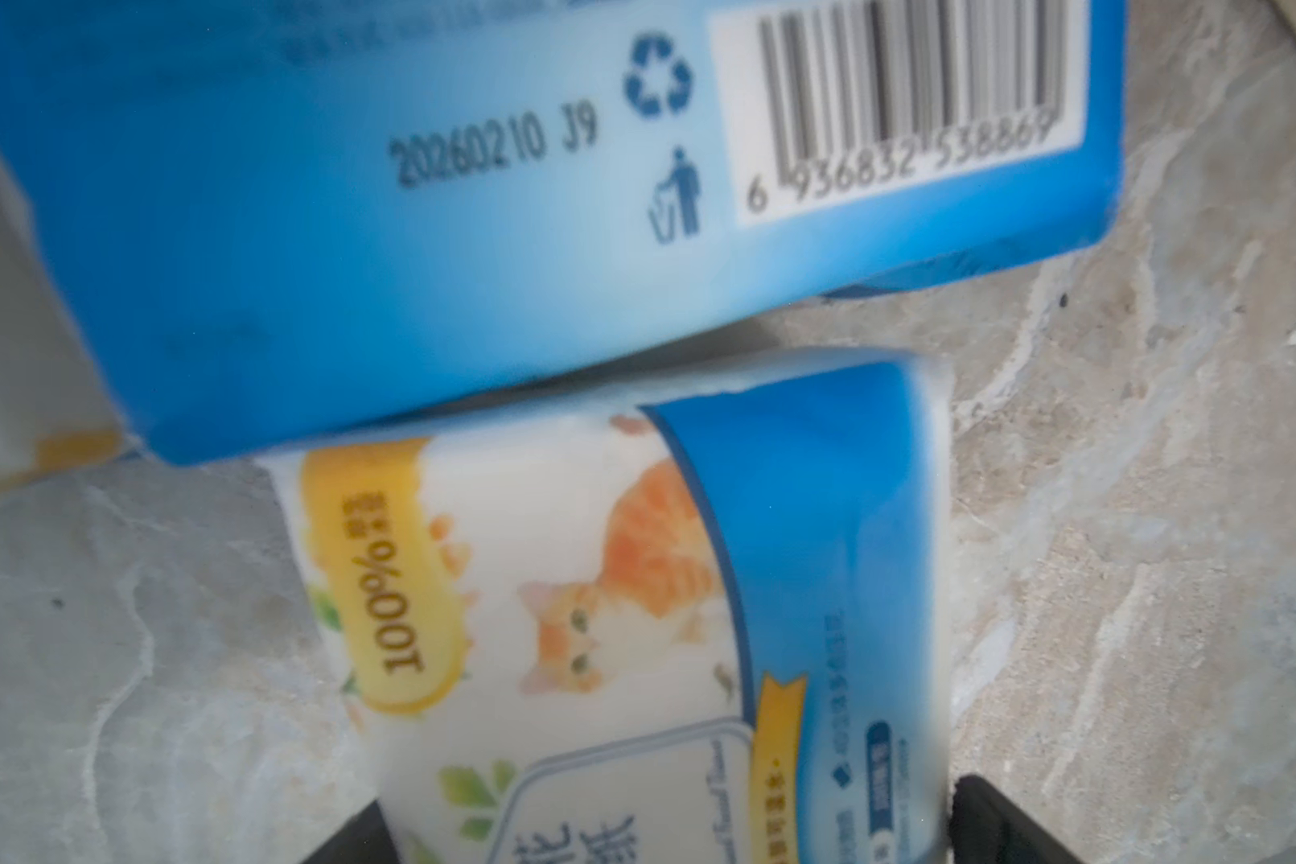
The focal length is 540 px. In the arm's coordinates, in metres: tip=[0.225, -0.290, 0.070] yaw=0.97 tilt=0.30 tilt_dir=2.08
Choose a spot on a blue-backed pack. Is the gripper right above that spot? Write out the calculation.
Blue-backed pack: at (369, 209)
Going straight down, the gripper lands at: (694, 797)
Gap right in the picture ≈ -0.037 m
Gap up in the picture ≈ 0.086 m
Picture right, in the arm's axes = (cos(yaw), sin(yaw)) = (cos(0.97), sin(0.97)) = (0.565, 0.825)
Picture up, in the arm's axes = (-sin(yaw), cos(yaw)) = (-0.825, 0.565)
Move = gap right × picture right + gap up × picture up = -0.037 × (0.565, 0.825) + 0.086 × (-0.825, 0.565) = (-0.092, 0.018) m
Goal = tip + move = (0.225, -0.290) + (-0.092, 0.018) = (0.133, -0.272) m
Length of the move = √((-0.092)² + 0.018²) = 0.094 m
Lined up (within 0.02 m)? 0.094 ≥ 0.02, so no
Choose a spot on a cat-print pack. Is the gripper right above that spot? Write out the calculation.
Cat-print pack: at (621, 581)
Going straight down, the gripper lands at: (694, 797)
Gap right in the picture ≈ -0.011 m
Gap up in the picture ≈ 0.044 m
Picture right, in the arm's axes = (cos(yaw), sin(yaw)) = (cos(0.97), sin(0.97)) = (0.565, 0.825)
Picture up, in the arm's axes = (-sin(yaw), cos(yaw)) = (-0.825, 0.565)
Move = gap right × picture right + gap up × picture up = -0.011 × (0.565, 0.825) + 0.044 × (-0.825, 0.565) = (-0.043, 0.016) m
Goal = tip + move = (0.225, -0.290) + (-0.043, 0.016) = (0.182, -0.274) m
Length of the move = √((-0.043)² + 0.016²) = 0.046 m
Lined up (within 0.02 m)? 0.046 ≥ 0.02, so no
